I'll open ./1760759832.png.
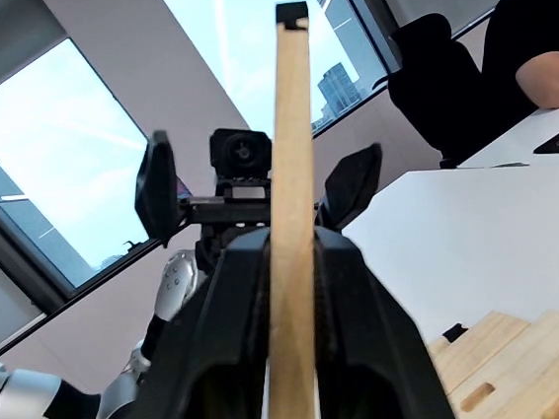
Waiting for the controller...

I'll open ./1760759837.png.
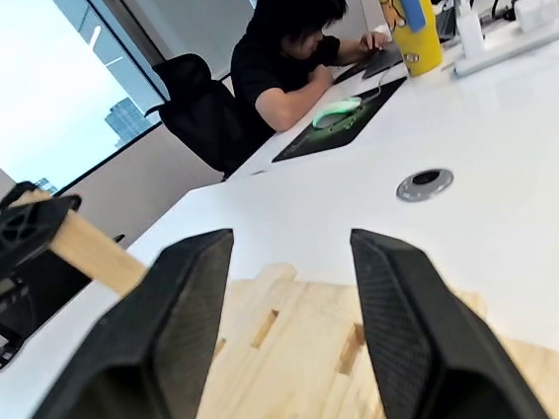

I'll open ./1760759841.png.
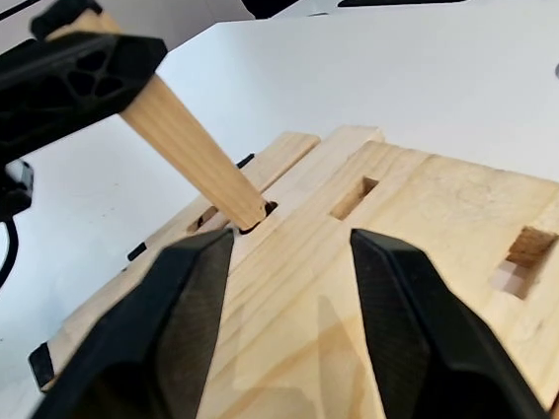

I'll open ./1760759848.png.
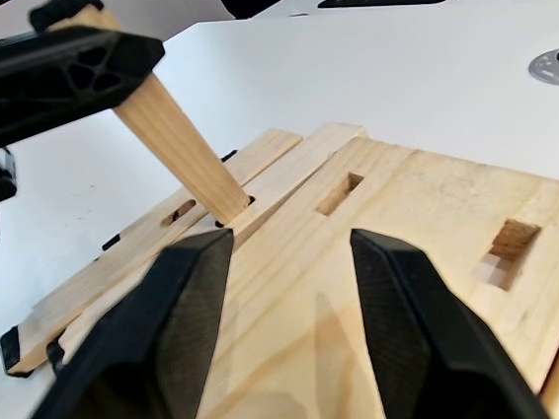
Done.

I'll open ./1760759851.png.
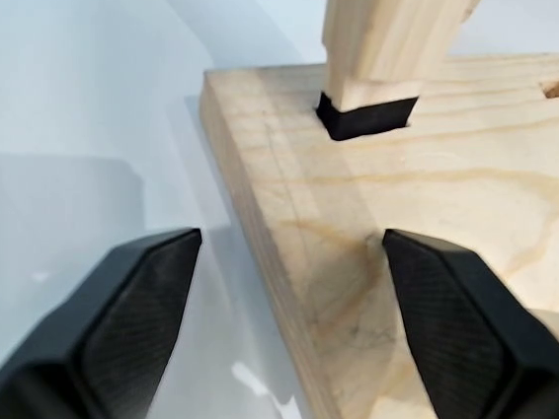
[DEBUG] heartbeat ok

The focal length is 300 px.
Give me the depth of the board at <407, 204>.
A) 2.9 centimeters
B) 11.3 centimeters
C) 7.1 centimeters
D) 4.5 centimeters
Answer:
B) 11.3 centimeters
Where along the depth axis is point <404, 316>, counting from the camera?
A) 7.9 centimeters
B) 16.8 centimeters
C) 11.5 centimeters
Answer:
A) 7.9 centimeters
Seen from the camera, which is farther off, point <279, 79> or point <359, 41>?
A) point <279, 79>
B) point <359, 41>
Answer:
A) point <279, 79>
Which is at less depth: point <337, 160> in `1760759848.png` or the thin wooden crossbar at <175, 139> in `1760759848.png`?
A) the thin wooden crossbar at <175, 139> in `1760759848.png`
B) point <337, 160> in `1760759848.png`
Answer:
A) the thin wooden crossbar at <175, 139> in `1760759848.png`
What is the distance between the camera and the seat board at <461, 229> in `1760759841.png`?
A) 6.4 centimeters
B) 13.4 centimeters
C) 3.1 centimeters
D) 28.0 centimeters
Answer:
B) 13.4 centimeters
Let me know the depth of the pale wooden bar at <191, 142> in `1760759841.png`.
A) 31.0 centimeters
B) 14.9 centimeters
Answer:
B) 14.9 centimeters
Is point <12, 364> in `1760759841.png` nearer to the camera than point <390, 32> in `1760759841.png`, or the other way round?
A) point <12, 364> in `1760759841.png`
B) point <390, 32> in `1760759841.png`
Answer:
A) point <12, 364> in `1760759841.png`
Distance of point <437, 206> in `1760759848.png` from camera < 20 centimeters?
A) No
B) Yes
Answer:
B) Yes
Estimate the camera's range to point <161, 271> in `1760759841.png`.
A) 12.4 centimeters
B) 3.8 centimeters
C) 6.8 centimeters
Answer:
C) 6.8 centimeters
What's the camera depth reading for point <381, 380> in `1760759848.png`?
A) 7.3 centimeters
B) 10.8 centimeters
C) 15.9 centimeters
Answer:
A) 7.3 centimeters
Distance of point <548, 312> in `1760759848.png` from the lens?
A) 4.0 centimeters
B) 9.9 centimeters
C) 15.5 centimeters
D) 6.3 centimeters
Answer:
B) 9.9 centimeters
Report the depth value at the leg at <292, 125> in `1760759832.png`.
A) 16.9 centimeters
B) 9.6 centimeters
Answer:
B) 9.6 centimeters
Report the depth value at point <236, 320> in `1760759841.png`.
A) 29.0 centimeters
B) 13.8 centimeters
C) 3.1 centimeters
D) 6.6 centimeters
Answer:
B) 13.8 centimeters
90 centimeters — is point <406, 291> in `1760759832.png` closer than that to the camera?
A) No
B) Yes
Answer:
B) Yes
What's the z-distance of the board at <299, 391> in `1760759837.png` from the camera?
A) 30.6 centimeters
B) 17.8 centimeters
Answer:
B) 17.8 centimeters
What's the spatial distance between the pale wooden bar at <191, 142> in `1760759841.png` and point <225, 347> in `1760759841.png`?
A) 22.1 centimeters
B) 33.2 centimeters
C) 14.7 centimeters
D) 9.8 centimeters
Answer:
D) 9.8 centimeters
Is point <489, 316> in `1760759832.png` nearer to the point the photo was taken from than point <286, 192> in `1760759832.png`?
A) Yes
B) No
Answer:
B) No
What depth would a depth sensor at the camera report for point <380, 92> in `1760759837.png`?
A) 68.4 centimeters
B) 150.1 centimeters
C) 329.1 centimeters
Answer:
A) 68.4 centimeters
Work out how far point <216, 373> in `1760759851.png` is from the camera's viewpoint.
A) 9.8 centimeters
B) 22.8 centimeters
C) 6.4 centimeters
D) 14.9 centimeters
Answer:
A) 9.8 centimeters
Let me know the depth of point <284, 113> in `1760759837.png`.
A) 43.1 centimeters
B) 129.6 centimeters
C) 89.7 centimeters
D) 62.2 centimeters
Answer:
C) 89.7 centimeters
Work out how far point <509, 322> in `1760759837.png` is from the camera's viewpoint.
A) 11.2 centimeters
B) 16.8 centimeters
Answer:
B) 16.8 centimeters
